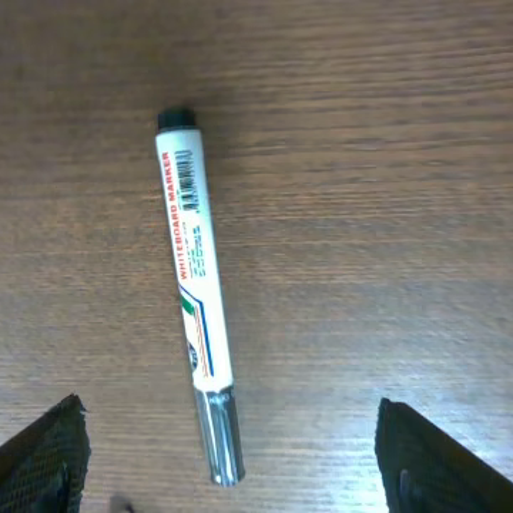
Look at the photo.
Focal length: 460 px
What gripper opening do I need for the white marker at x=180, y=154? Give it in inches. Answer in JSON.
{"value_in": 0.5}

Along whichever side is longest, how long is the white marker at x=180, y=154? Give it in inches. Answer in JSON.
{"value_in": 5.6}

